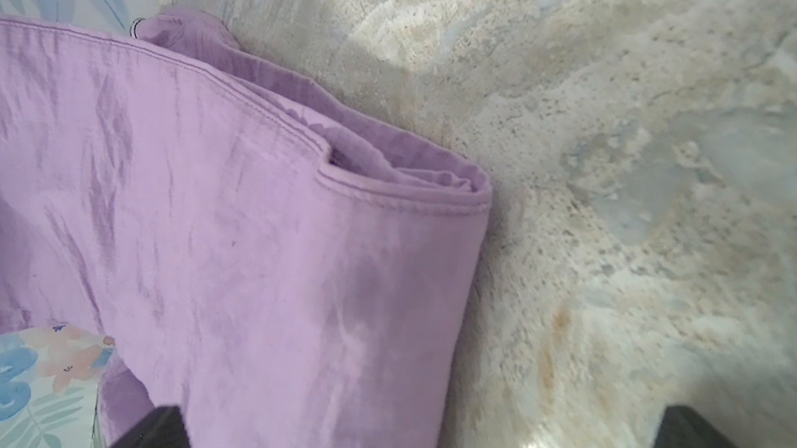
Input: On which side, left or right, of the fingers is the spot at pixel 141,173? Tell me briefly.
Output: The spot at pixel 141,173? left.
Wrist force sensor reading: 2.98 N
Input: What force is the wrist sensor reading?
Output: 2.98 N
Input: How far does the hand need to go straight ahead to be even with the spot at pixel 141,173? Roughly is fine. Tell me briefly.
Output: Roughly 16cm ahead of the tips.
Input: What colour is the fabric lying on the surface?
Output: Light purple
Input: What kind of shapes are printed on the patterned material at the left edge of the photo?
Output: Flowers and leaves
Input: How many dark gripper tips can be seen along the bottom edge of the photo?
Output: There are two dark gripper tips.
